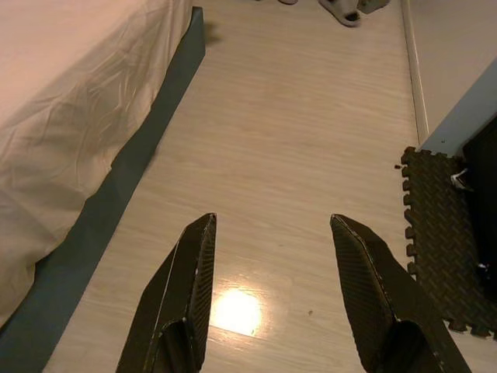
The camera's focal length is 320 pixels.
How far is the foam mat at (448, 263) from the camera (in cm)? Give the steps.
True span ≈ 51.3 cm
Edge pixels: (418, 152), (466, 325)
Span in the image = √((466 − 418)² + (325 − 152)²) = 180 px
Distance = focal length × true span / span in the image = 320 × 51.3 / 180 = 91.2 cm
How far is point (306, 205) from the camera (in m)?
0.921
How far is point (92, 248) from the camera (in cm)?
78.2
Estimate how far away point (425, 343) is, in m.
0.065
